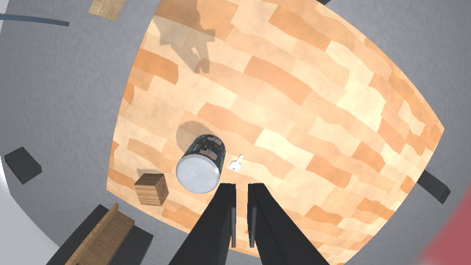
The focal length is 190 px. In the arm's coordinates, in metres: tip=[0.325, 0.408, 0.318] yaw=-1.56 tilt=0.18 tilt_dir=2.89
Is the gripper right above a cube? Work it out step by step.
Cube: at (151, 189)
Going straight down, the gripper lands at: (244, 110)
Offset right in the picture ≈ -0.196 m
Offset up in the picture ≈ -0.160 m
Picture right, in the arm's axes = (cos(yaw), sin(yaw)) = (cos(-1.56), sin(-1.56)) = (0.011, -1.000)
Picture up, in the arm's axes = (-sin(yaw), cos(yaw)) = (1.000, 0.011)
Move = offset right × picture right + offset up × picture up = -0.196 × (0.011, -1.000) + (-0.160) × (1.000, 0.011) = (-0.162, 0.194) m
New position = tip + move = (0.325, 0.408) + (-0.162, 0.194) = (0.163, 0.602) m
Distance to move = √((-0.162)² + 0.194²) = 0.253 m
Lined up (within 0.02 m)? 0.253 ≥ 0.02, so no
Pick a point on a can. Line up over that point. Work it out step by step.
Can: at (202, 164)
Going straight down, the gripper lands at: (244, 110)
Offset right in the picture ≈ -0.064 m
Offset up in the picture ≈ -0.063 m
Picture right, in the arm's axes = (cos(yaw), sin(yaw)) = (cos(-1.56), sin(-1.56)) = (0.011, -1.000)
Picture up, in the arm's axes = (-sin(yaw), cos(yaw)) = (1.000, 0.011)
Move = offset right × picture right + offset up × picture up = -0.064 × (0.011, -1.000) + (-0.063) × (1.000, 0.011) = (-0.064, 0.063) m
New position = tip + move = (0.325, 0.408) + (-0.064, 0.063) = (0.261, 0.471) m
Distance to move = √((-0.064)² + 0.063²) = 0.090 m
Lined up already (within 0.02 m)? 0.090 ≥ 0.02, so no
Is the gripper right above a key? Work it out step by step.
Key: at (235, 164)
Going straight down, the gripper lands at: (244, 110)
Offset right in the picture ≈ -0.016 m
Offset up in the picture ≈ -0.115 m
Picture right, in the arm's axes = (cos(yaw), sin(yaw)) = (cos(-1.56), sin(-1.56)) = (0.011, -1.000)
Picture up, in the arm's axes = (-sin(yaw), cos(yaw)) = (1.000, 0.011)
Move = offset right × picture right + offset up × picture up = -0.016 × (0.011, -1.000) + (-0.115) × (1.000, 0.011) = (-0.115, 0.015) m
New position = tip + move = (0.325, 0.408) + (-0.115, 0.015) = (0.210, 0.423) m
Distance to move = √((-0.115)² + 0.015²) = 0.116 m
Lined up (within 0.02 m)? 0.116 ≥ 0.02, so no
